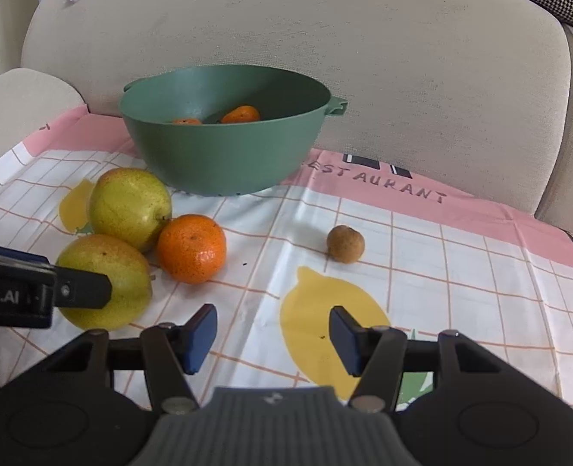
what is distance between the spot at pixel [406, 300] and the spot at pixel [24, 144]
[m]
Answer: 0.526 metres
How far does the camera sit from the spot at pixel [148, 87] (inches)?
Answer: 11.6 inches
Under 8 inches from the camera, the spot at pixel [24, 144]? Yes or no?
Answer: No
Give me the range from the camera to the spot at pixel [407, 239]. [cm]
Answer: 26.0 centimetres
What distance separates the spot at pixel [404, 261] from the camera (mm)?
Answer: 242 millimetres
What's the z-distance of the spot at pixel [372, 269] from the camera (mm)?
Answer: 234 millimetres
